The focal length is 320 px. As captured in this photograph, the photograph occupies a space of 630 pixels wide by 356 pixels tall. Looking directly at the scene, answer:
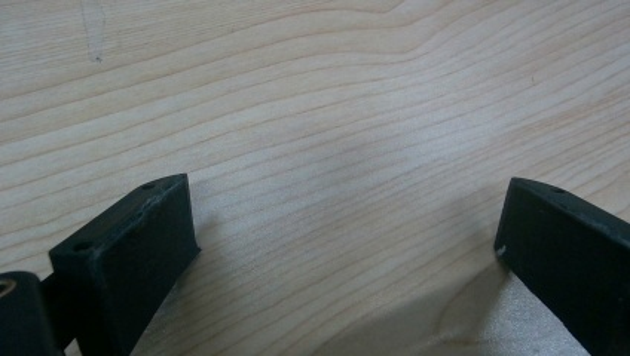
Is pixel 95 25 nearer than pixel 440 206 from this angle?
No

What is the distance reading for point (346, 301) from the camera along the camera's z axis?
9.1 centimetres

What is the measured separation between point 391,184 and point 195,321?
71 mm

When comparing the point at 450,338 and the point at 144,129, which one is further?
the point at 144,129

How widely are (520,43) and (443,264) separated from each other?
102 mm

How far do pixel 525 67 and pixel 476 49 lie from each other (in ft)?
0.066

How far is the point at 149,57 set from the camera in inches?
5.09

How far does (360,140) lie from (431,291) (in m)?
0.053

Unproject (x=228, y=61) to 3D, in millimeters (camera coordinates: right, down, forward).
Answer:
(-35, -47, 128)

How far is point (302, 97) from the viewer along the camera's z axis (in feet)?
0.396

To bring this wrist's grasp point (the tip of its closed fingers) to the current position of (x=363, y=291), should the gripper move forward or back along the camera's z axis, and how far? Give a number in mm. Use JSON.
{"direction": "back", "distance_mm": 21}

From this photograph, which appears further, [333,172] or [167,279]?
[333,172]

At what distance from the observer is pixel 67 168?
0.355 ft

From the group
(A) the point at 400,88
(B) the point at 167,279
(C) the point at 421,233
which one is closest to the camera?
(B) the point at 167,279

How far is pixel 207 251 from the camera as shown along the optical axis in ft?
0.319

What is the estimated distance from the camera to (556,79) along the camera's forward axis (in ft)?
0.411

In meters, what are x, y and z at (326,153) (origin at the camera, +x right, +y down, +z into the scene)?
(0.004, -0.009, 0.111)

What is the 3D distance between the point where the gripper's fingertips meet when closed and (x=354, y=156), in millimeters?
16

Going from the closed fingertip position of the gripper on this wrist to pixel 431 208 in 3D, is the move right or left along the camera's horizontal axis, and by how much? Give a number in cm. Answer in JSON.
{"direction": "right", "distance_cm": 2.8}

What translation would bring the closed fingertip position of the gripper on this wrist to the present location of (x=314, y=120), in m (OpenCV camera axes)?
(-0.010, -0.028, 0.003)

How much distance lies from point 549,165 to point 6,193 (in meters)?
0.181

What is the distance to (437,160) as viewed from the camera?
0.360 feet

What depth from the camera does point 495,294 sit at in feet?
0.302

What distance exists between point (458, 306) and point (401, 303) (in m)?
0.016

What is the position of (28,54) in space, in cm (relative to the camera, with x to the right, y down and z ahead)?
(-11.6, -5.0, 13.0)

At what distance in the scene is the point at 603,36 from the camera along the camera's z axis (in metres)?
0.135

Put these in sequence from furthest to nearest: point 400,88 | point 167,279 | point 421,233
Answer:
point 400,88, point 421,233, point 167,279
